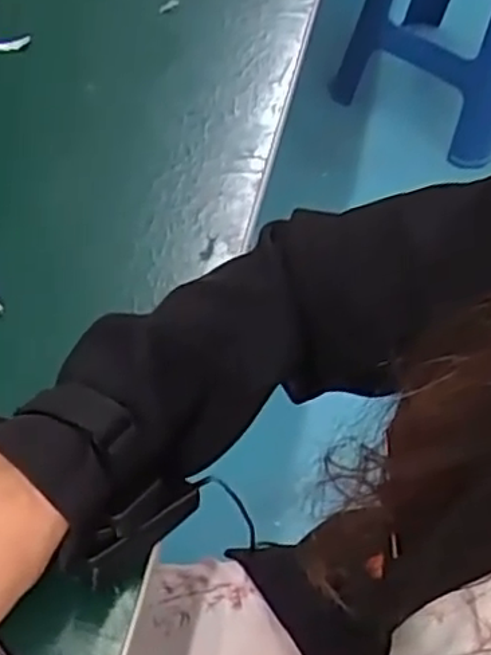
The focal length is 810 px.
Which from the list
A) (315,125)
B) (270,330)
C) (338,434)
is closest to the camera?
(270,330)

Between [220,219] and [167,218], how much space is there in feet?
0.118

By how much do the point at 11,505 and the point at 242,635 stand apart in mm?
296

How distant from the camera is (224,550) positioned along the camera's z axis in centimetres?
68.6

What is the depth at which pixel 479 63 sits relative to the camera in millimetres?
1595

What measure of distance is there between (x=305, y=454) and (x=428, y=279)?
0.355 m

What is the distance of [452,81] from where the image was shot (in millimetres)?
1614

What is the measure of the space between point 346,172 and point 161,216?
1.213 metres

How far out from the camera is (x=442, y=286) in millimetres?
358

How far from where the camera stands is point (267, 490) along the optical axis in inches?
27.36

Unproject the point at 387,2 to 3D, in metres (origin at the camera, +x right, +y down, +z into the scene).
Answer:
(0.287, -0.669, 1.785)

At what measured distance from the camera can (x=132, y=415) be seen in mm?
364

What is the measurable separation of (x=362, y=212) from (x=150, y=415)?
0.498ft

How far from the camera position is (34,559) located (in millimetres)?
331

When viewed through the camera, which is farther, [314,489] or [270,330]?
[314,489]

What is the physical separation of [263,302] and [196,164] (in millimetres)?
192

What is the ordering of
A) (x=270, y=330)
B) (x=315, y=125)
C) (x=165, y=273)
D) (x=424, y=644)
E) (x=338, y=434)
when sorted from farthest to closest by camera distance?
(x=315, y=125) > (x=338, y=434) > (x=165, y=273) > (x=270, y=330) > (x=424, y=644)

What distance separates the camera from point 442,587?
316mm

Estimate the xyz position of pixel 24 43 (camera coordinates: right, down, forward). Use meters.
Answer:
(-0.172, -0.218, 0.633)

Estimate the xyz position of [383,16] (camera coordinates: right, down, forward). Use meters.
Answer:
(0.283, -0.647, 1.803)

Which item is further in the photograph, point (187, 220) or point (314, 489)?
point (314, 489)

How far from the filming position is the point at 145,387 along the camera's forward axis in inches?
14.86
